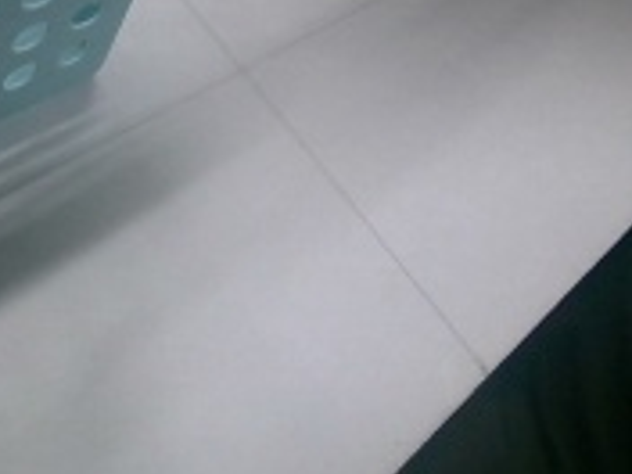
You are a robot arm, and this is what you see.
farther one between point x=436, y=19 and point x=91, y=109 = point x=436, y=19
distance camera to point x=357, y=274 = 211 mm
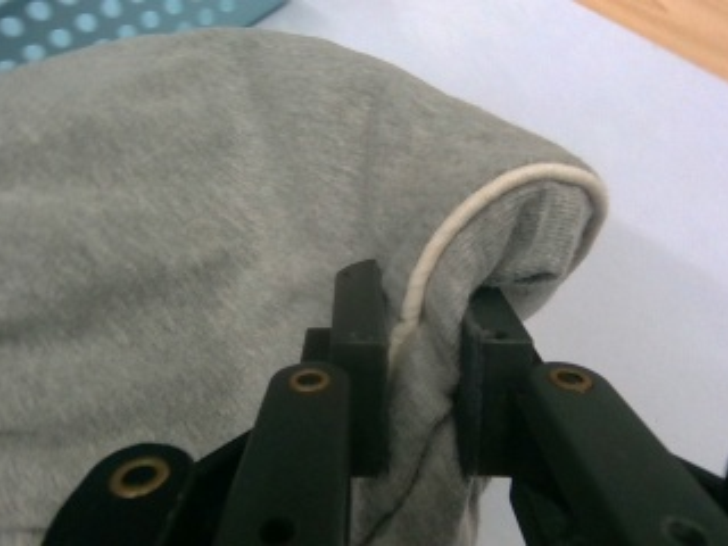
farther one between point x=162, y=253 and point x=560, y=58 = point x=560, y=58
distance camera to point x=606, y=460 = 54 mm
